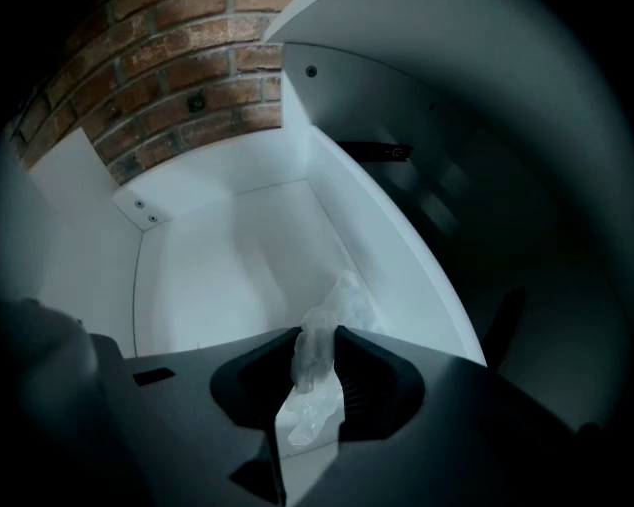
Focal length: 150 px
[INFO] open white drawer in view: yes
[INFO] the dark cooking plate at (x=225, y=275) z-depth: not in the image
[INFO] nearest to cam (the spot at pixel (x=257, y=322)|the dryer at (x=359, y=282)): not found
